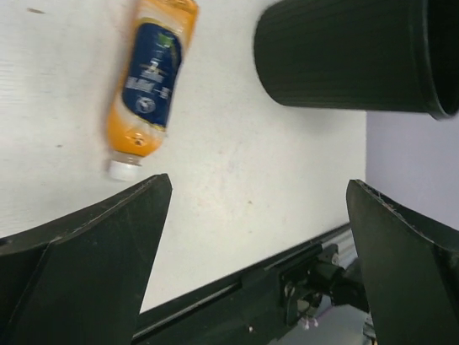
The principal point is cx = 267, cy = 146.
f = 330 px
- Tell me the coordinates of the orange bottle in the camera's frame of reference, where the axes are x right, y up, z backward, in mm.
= (-110, 135, -353)
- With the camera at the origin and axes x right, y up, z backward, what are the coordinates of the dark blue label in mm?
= (-118, 94, -350)
